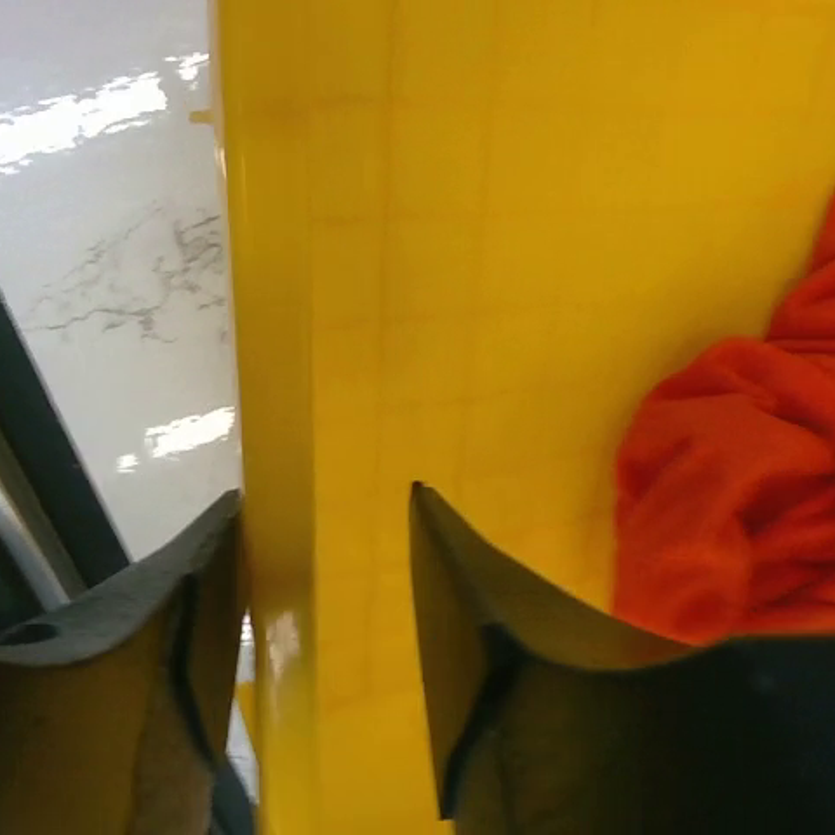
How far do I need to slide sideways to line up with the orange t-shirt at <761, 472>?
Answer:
Right: 121 mm.
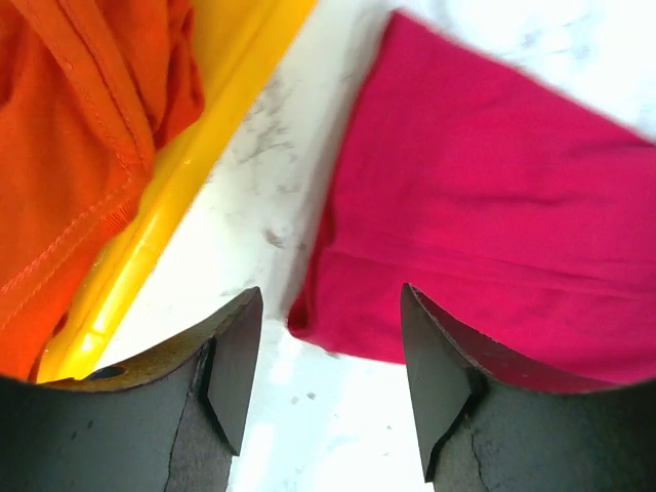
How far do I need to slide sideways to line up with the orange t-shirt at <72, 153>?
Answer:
Left: 80 mm.
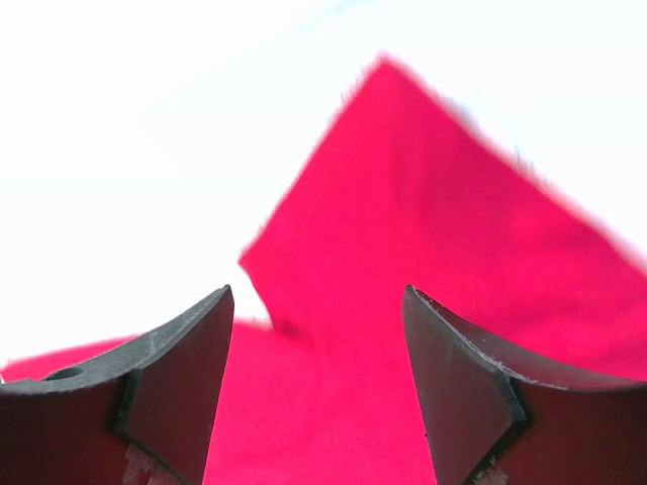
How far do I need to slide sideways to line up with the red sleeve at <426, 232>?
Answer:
Right: 62 mm.
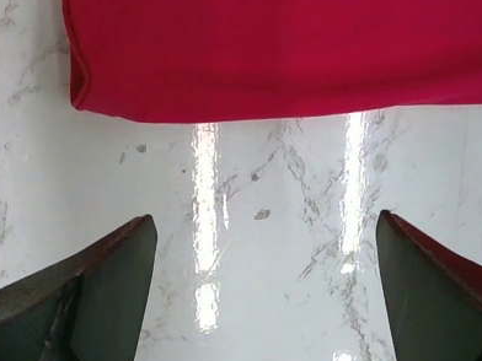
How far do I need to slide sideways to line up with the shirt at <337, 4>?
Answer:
Right: 44 mm.
